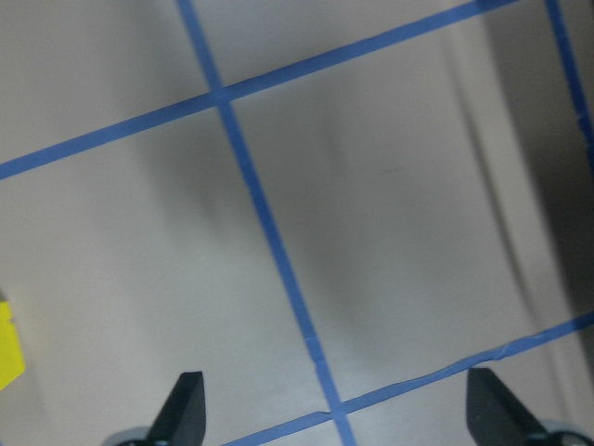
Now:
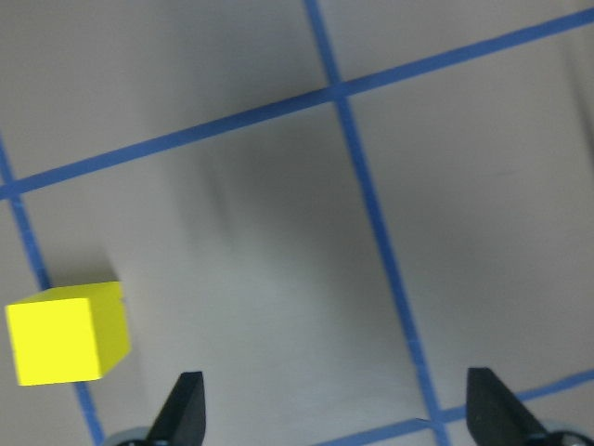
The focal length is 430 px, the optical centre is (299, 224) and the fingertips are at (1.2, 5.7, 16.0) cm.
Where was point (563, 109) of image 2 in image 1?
[446, 105]
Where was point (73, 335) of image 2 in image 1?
out of view
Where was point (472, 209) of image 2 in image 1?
[362, 207]
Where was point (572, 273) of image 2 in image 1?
[462, 264]
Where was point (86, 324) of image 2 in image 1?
out of view
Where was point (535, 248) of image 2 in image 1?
[426, 242]
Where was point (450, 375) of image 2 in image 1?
[347, 369]
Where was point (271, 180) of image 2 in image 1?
[161, 188]
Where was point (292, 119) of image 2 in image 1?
[177, 125]
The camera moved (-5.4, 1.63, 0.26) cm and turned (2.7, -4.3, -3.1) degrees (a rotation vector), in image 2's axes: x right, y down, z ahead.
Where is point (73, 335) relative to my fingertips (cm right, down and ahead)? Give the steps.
In image 1: out of view, so can't triangulate
Depth ≈ 25.6 cm
Right of the camera = (x − centre x) × depth ÷ focal length = (73 − 299) × 25.6 ÷ 430 = -13.5 cm
Down from the camera = (y − centre y) × depth ÷ focal length = (335 − 224) × 25.6 ÷ 430 = 6.6 cm
From the fingertips = (right, down, depth) − fingertips = (-13.5, 6.6, 25.6) − (1.2, 5.7, 16.0) = (-14.7, 0.9, 9.6) cm
Would closing now pinch that exact spot? no
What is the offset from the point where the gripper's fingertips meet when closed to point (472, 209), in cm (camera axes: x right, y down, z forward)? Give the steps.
In image 1: (362, 207)
Lens distortion: small
Without the rotation = (362, 207) rotated by (-2.7, 4.3, 3.1) degrees = (396, 232)
Parallax in x = 396 − 472 = -76 px
Pixels from centre = 396 − 299 = 97 px
Depth = (focal length × move right − pixels from centre × move ahead) ÷ parallax = (430 × (-5.4) − 97 × 0.26) ÷ (-76) = (-2322 − 25.22) ÷ (-76) = -2347.22 ÷ (-76) = 30.9 cm
Right of the camera = (x − centre x) × depth ÷ focal length = (472 − 299) × 30.9 ÷ 430 = 12.4 cm
Down from the camera = (y − centre y) × depth ÷ focal length = (209 − 224) × 30.9 ÷ 430 = -1.1 cm
From the fingertips = (right, down, depth) − fingertips = (12.4, -1.1, 30.9) − (1.2, 5.7, 16.0) = (11.2, -6.8, 14.9) cm
Would closing now pinch that exact spot? no
